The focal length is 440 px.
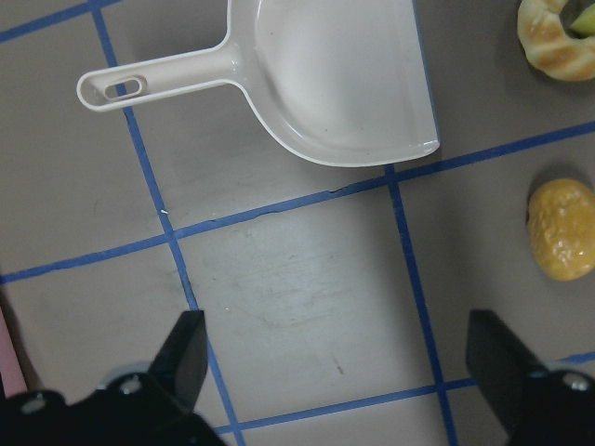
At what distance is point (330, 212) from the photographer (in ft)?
1.452

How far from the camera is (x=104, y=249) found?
0.468 meters

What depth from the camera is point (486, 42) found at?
1.319 ft

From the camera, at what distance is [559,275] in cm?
39.2

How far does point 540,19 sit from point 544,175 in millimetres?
142

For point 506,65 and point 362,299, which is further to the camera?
point 362,299

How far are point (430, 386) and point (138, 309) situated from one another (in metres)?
0.330

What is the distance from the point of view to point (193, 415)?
3.53 inches

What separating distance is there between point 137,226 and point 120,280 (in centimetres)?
6.5

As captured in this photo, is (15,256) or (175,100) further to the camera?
(15,256)

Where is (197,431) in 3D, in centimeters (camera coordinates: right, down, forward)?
(-2.1, 4.2, 8.6)

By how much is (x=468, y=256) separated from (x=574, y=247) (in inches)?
3.70

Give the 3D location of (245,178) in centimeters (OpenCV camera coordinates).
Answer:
(-6.0, -4.3, 44.2)

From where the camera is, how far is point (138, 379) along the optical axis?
99 millimetres

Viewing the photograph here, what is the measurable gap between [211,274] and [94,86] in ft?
0.700

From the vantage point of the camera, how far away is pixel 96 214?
0.461 meters

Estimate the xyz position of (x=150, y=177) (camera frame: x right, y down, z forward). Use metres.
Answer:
(-0.159, -0.045, 0.449)

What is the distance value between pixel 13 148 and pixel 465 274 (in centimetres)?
48.7

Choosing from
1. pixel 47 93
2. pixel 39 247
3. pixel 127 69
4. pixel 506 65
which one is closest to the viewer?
pixel 127 69

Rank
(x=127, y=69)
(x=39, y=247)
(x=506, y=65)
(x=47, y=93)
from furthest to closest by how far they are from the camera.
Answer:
(x=39, y=247) → (x=47, y=93) → (x=506, y=65) → (x=127, y=69)

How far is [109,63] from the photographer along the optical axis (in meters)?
0.429

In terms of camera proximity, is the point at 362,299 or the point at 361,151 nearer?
the point at 361,151

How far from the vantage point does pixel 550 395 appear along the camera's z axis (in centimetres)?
9.6
